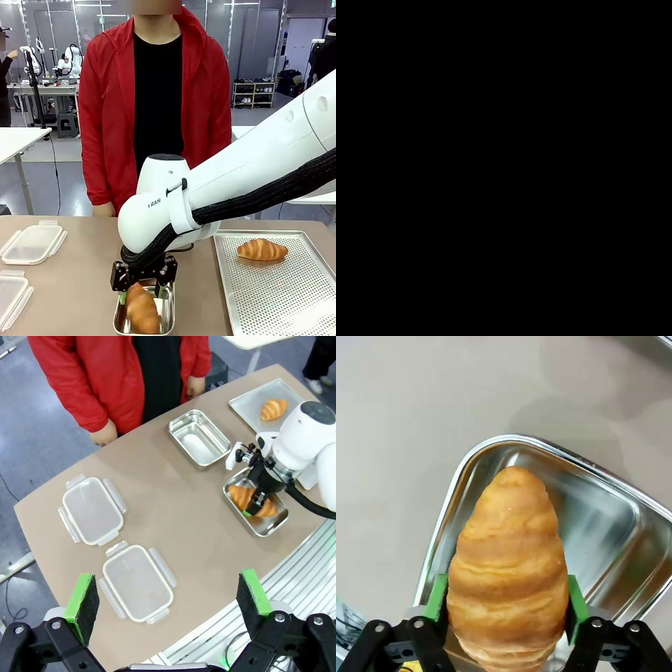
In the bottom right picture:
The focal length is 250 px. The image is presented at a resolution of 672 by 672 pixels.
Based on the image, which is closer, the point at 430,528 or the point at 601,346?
the point at 601,346

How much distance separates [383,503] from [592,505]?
0.530ft

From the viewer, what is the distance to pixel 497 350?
0.455ft

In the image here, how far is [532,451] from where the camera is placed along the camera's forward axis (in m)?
0.156

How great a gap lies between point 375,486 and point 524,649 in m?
0.167

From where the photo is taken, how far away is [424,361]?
0.487ft

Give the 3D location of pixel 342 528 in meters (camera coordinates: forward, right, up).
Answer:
(0.216, -0.161, -0.023)

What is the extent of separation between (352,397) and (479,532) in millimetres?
161

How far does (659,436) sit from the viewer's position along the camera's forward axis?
0.451 ft

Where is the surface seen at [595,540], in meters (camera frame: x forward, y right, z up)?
(0.168, 0.064, -0.025)

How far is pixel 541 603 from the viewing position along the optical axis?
0.101 metres

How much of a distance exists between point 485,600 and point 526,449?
95 mm

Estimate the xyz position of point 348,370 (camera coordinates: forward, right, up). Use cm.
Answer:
(15.9, -12.7, 11.0)

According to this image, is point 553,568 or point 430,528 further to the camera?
point 430,528

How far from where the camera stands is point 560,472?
6.20 inches

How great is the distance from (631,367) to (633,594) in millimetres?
169

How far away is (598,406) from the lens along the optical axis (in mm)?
140

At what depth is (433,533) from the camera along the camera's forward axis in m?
0.193

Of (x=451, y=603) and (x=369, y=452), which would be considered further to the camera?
(x=369, y=452)

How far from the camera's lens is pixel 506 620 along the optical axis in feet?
0.322

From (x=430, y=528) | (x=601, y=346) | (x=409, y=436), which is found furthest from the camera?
(x=430, y=528)

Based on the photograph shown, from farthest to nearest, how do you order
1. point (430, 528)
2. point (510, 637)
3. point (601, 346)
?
point (430, 528)
point (601, 346)
point (510, 637)
